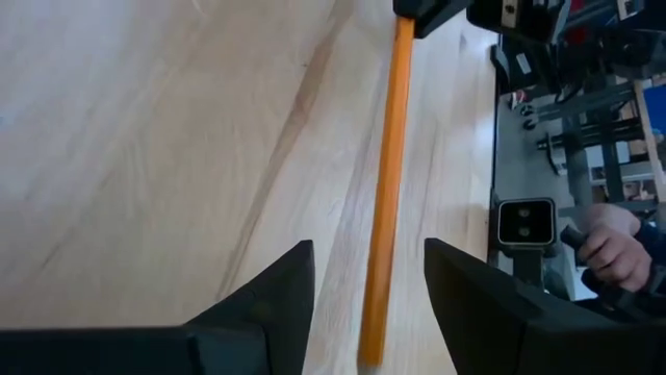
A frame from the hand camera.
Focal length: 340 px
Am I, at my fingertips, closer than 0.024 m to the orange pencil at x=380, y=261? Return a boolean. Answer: true
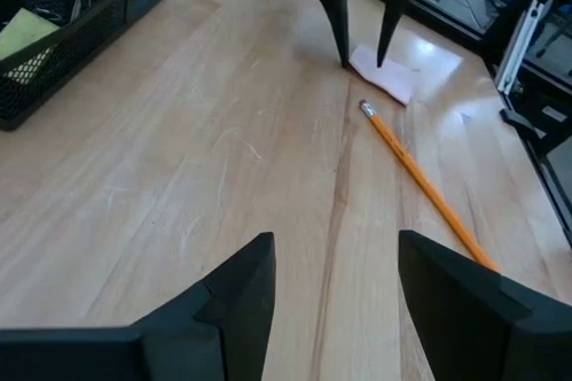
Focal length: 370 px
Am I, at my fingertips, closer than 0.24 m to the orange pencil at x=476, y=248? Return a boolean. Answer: true
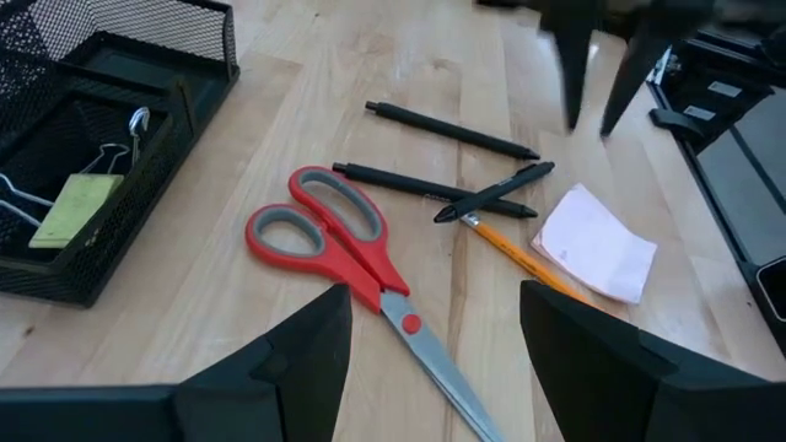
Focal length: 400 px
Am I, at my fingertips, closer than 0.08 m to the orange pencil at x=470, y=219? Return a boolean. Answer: false
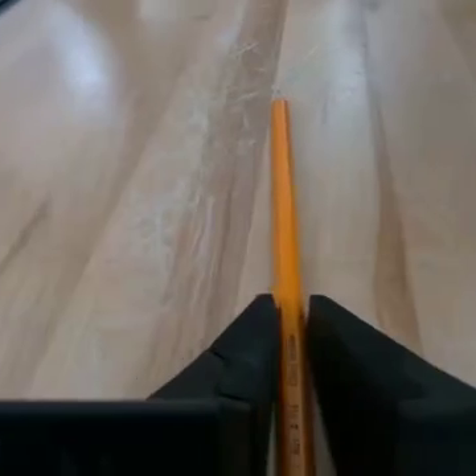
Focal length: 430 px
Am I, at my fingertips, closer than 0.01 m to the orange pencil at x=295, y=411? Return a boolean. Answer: false
